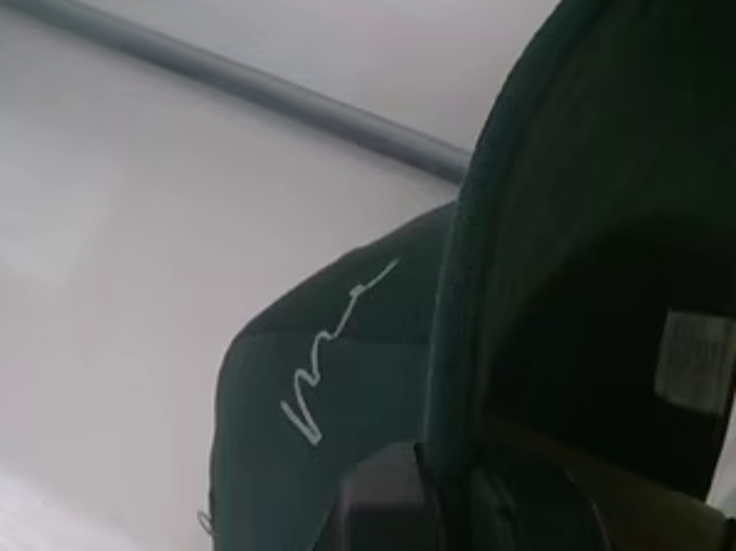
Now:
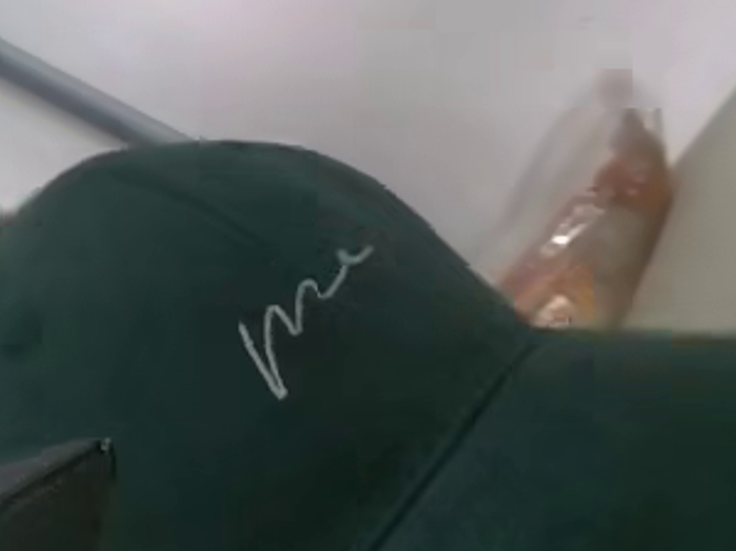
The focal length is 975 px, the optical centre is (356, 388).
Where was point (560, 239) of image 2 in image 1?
out of view
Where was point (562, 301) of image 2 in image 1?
out of view
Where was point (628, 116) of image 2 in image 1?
out of view
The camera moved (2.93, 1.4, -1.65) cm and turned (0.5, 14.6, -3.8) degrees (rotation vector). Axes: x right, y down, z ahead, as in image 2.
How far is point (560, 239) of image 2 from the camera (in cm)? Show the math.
Match in image 1: out of view, so can't triangulate
Depth ≈ 55.5 cm
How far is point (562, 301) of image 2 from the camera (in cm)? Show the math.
Match in image 1: out of view, so can't triangulate
Depth ≈ 53.1 cm
